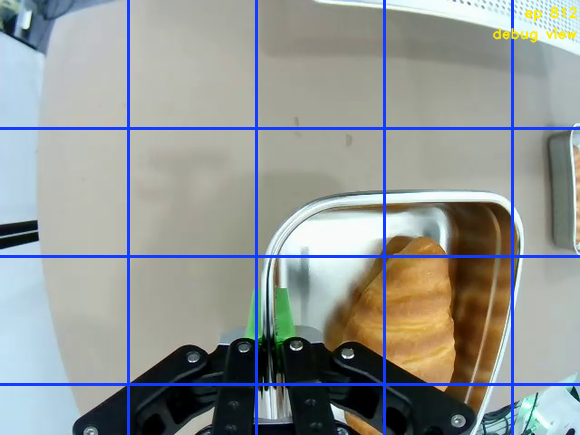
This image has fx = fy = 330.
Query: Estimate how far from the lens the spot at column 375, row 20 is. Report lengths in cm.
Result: 32.5 centimeters
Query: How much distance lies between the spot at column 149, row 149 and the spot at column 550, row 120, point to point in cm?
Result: 53.5 centimeters
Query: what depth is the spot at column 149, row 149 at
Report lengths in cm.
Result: 32.5 centimeters
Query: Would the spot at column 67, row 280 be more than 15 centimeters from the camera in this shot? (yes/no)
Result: yes
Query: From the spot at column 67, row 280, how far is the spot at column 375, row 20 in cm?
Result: 48.1 centimeters
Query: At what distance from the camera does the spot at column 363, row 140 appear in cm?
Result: 34.0 centimeters
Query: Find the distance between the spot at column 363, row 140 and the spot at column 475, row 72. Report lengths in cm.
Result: 18.5 centimeters
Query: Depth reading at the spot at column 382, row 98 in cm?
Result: 33.7 centimeters
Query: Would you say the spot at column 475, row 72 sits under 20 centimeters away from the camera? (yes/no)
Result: no
